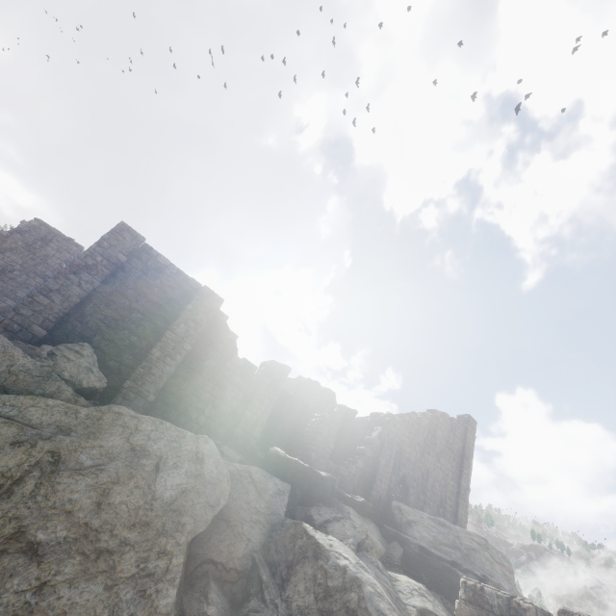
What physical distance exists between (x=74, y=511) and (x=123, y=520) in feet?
3.56

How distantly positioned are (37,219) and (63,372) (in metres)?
24.1

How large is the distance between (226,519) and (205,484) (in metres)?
1.33

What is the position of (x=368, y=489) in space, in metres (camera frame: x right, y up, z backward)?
(3.75, -11.31, -19.20)

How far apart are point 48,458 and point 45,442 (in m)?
0.47

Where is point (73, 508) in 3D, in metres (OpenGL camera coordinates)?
(-5.40, -4.62, -7.10)

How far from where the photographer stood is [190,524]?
26.7 feet

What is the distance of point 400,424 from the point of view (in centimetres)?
2253

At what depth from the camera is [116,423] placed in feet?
29.8

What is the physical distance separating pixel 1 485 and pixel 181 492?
3870mm

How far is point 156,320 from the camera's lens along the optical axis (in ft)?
47.1

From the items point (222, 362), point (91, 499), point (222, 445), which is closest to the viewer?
point (91, 499)

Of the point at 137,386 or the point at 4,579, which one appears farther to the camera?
the point at 137,386

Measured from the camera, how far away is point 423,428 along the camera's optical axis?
2402cm

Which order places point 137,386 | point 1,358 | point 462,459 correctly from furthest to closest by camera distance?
point 462,459 > point 137,386 > point 1,358

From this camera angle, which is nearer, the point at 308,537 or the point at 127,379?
the point at 308,537

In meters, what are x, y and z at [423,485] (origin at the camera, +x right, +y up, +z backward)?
(8.34, -12.88, -22.34)

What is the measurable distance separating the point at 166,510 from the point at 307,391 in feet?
83.2

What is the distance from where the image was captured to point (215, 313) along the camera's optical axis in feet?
52.1

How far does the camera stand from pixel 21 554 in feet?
20.5

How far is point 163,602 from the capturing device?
22.1ft

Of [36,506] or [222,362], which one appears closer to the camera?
[36,506]

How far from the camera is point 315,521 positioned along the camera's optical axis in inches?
448
